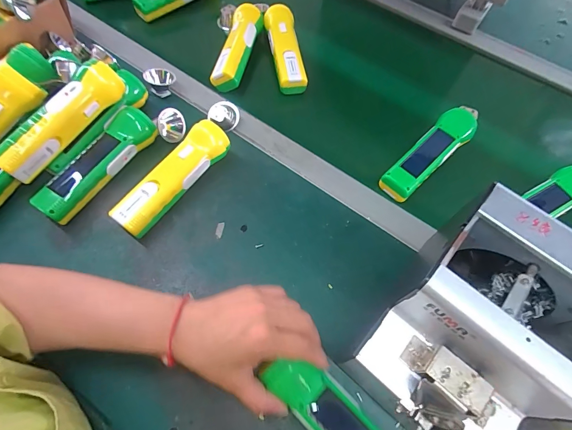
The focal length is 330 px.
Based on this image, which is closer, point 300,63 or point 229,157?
point 229,157

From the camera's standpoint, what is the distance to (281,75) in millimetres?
497

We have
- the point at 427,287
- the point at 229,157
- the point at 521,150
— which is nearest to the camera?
the point at 427,287

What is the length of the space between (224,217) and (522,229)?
299 mm

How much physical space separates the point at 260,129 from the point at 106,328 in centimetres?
31.7

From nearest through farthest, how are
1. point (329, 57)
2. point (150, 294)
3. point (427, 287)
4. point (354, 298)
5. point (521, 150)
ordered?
point (427, 287)
point (150, 294)
point (354, 298)
point (329, 57)
point (521, 150)

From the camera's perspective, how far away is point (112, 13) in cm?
61.8

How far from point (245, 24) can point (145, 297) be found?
44.7 cm

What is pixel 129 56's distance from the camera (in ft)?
1.75

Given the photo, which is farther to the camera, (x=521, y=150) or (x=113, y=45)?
(x=521, y=150)

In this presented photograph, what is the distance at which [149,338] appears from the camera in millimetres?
261

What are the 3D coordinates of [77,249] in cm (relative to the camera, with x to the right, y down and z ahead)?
(-24.3, 4.0, 38.0)

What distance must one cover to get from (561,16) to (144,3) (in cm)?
81.5

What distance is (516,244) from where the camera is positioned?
25.3 cm

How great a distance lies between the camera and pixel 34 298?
0.27 meters

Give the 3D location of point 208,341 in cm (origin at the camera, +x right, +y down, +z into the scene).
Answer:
(-6.1, 10.0, 25.7)

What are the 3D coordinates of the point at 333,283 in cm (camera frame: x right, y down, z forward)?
(5.4, 7.8, 37.1)

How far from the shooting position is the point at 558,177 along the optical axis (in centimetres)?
42.4

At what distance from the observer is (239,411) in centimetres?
31.0

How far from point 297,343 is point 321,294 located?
0.10 m

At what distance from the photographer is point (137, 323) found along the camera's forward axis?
10.32 inches

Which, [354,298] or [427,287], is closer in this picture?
[427,287]

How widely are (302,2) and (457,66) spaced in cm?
51.4
